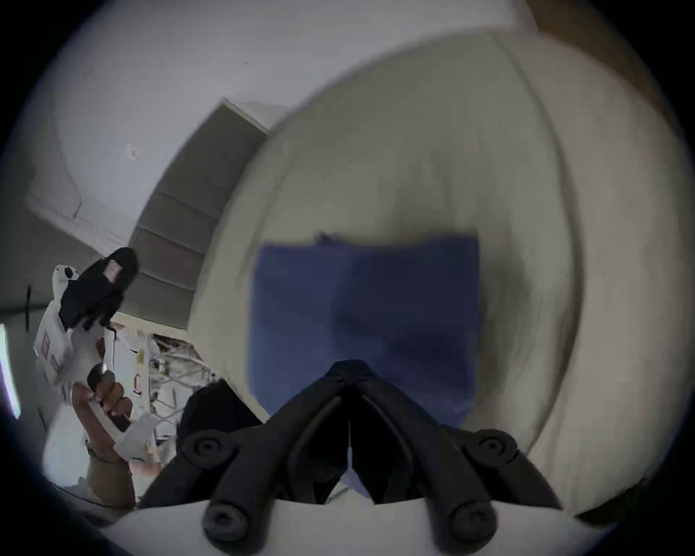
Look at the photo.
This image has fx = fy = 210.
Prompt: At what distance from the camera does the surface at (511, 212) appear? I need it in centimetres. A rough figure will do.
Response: 11

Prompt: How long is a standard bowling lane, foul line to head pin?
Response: 60 feet, about 18.3 m.

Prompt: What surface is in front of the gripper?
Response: It's a pale, fabric-covered surface that looks like a bed.

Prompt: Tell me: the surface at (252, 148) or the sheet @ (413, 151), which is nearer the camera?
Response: sheet @ (413, 151)

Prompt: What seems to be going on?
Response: The gripper seems to be folding or picking up a piece of cloth.

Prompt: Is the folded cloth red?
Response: No, it's dark blue.

